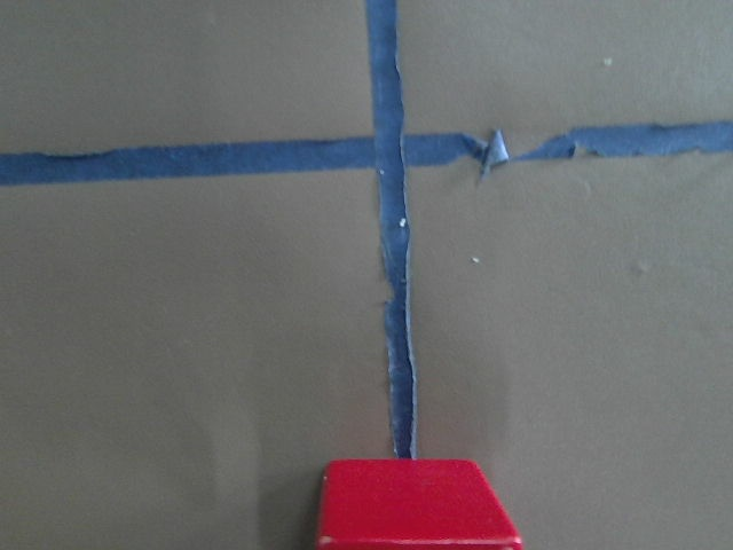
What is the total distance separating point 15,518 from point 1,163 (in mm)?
116

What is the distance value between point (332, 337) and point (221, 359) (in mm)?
37

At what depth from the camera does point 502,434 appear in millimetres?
178

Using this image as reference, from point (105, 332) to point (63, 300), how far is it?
1.7cm

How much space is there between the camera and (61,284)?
0.172 metres

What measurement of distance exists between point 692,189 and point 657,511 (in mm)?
110

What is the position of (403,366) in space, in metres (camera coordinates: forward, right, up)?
(0.176, 0.012, -0.029)

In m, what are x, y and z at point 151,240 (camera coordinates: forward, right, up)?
(0.173, -0.070, 0.012)

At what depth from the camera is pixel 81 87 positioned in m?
0.171

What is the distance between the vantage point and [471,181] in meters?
0.175

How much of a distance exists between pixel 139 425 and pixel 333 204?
3.80 inches

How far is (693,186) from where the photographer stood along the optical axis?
0.581 ft

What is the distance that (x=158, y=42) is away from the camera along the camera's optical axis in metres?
0.171

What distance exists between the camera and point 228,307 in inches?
6.86

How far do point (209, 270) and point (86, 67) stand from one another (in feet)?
0.249

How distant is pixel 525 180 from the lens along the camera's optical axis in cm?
17.6

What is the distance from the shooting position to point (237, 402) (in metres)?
0.175

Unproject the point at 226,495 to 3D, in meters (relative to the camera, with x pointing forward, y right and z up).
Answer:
(0.176, -0.047, -0.072)
